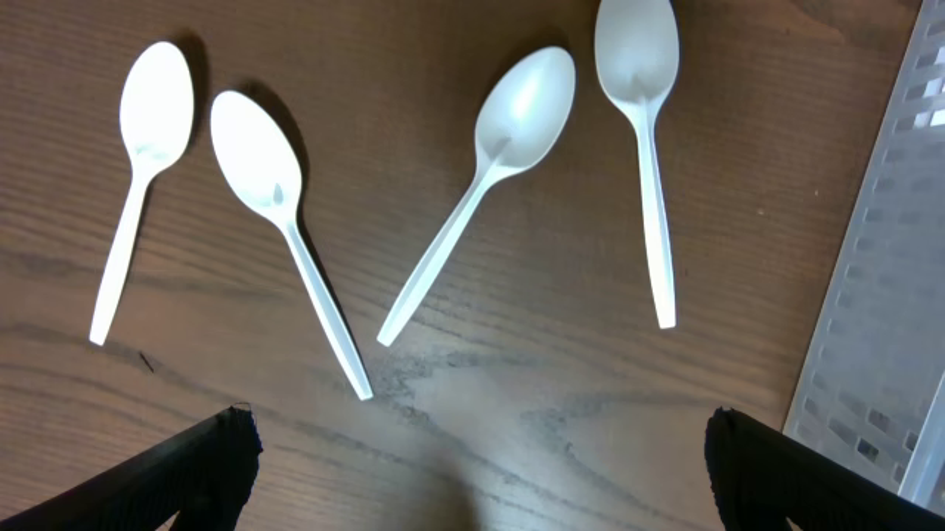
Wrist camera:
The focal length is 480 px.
Q1. Sideways move to line up with the white plastic spoon at pixel <526, 108>, please.
A1. Maybe 2.4 cm to the right.

Q2. vertical offset, wrist-cam image, gripper line to the white plastic spoon at pixel <526, 108>
A2. Just 4.0 cm up.

Q3. If the hand keeps moving straight where it points, how far until the fingertips are level with the white plastic spoon at pixel <526, 108>?
A3. I'd say 16.0 cm.

